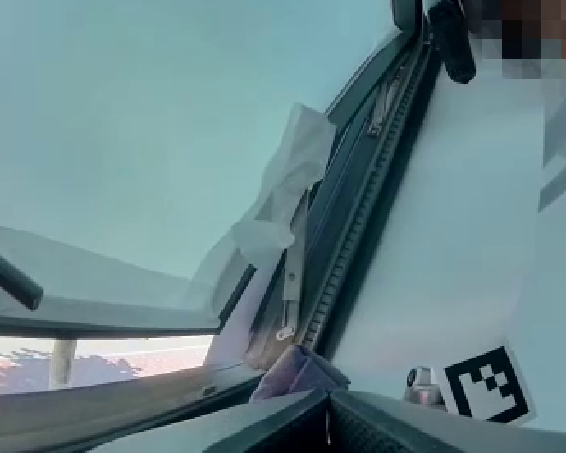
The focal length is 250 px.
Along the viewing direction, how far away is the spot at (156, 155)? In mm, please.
267 mm

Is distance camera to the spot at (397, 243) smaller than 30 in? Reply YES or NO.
YES

